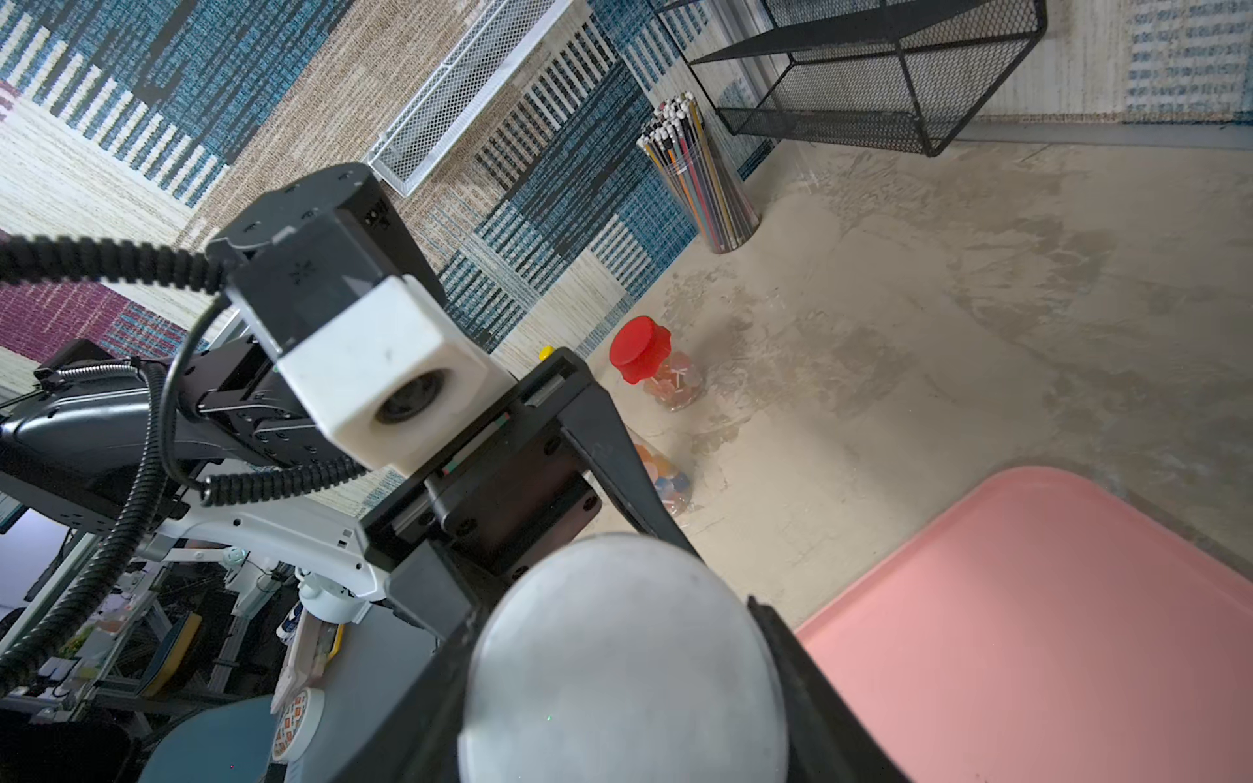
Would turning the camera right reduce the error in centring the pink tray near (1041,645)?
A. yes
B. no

A

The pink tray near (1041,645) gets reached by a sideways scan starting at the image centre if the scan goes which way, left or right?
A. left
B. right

B

